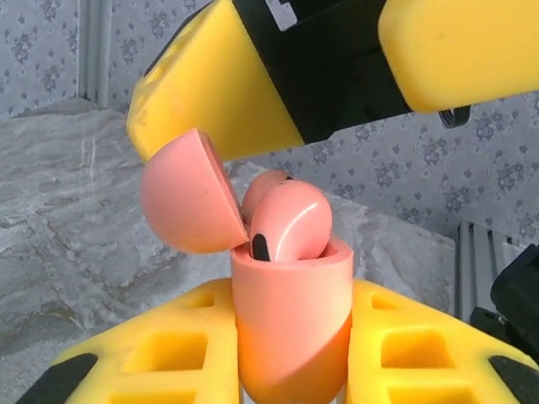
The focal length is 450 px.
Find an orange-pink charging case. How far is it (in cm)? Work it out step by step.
Pixel: (292, 306)
Opposite edges: (188, 131), (339, 390)
Span in pixels = √((339 - 188)² + (390 - 131)²) = 300 px
Physical span ≈ 4.9 cm
Distance = focal length · physical span / span in pixels = 450 · 4.9 / 300 = 7.3 cm
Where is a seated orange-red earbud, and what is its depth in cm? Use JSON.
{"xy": [290, 230], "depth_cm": 7.3}
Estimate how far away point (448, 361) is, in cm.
6.2
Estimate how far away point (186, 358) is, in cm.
7.0
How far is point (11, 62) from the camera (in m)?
0.711
